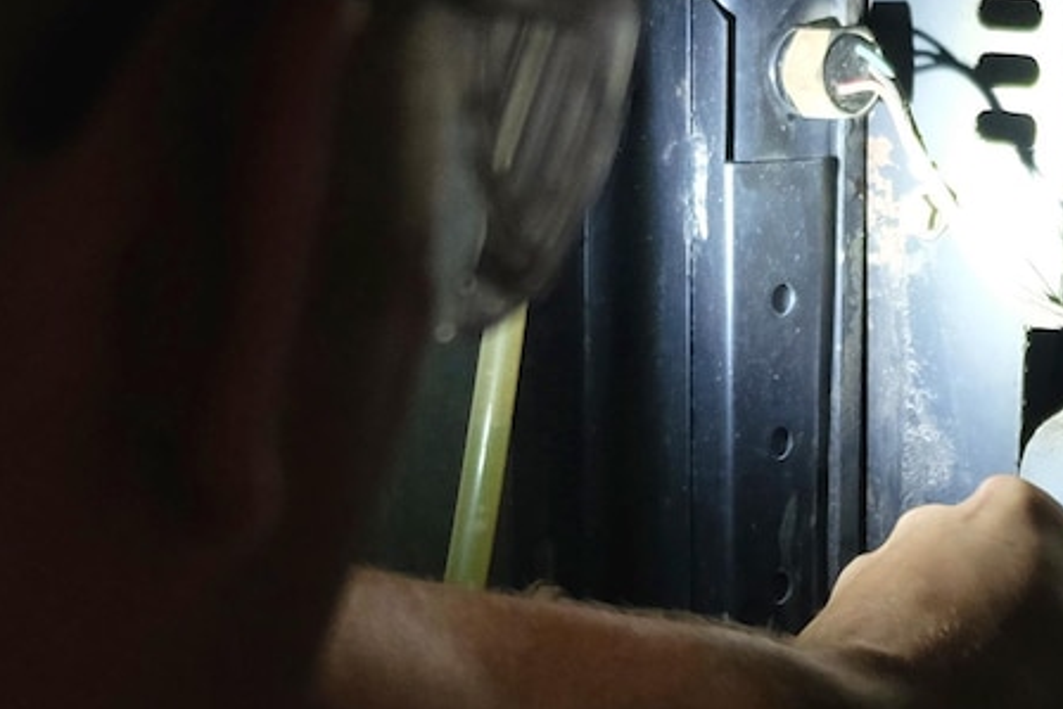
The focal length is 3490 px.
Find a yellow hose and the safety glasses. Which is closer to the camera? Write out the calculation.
Yellow hose: pixel (485, 451), depth ≈ 137.2 cm
Safety glasses: pixel (497, 55), depth ≈ 76.4 cm
Depths: 76.4 < 137.2
Answer: safety glasses
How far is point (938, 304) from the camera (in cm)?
125.4
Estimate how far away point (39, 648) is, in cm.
68.8
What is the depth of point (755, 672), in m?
1.046
